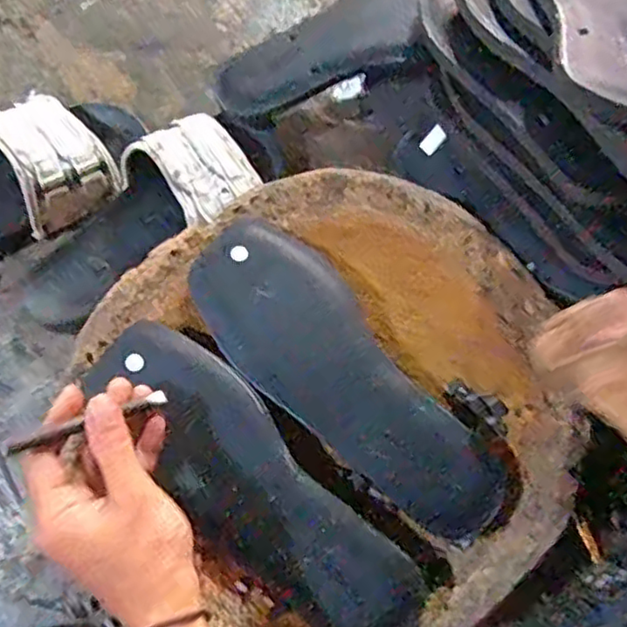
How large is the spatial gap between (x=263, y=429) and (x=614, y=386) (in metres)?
0.227

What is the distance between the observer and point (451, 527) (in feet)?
1.465

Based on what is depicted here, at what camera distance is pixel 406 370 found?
47.7cm

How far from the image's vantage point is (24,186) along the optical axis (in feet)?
1.763

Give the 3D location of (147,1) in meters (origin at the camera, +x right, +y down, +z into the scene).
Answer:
(-0.166, -0.312, 0.669)

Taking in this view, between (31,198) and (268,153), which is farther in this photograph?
(268,153)

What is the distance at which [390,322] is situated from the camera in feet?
1.601

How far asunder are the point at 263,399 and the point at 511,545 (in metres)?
0.189

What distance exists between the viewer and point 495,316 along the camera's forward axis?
48.5cm

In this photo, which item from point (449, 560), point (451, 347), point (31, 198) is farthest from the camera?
point (31, 198)

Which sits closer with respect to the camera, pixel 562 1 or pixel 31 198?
pixel 562 1

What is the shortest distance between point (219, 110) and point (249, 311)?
0.252m

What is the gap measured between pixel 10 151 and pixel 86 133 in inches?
2.47

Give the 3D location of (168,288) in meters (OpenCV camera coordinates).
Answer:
(-0.105, -0.018, 0.485)

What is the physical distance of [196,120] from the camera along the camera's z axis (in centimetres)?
55.9

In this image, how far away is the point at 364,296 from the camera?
0.494 m

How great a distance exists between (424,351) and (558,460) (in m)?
0.117

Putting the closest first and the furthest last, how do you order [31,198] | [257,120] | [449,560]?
[449,560] → [31,198] → [257,120]

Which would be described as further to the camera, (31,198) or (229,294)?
(31,198)

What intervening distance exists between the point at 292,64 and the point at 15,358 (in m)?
0.367

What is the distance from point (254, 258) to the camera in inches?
18.72

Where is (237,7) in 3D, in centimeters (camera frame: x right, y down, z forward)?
(-7.6, -30.6, 66.9)

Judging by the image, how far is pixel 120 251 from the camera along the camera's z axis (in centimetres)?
57.6
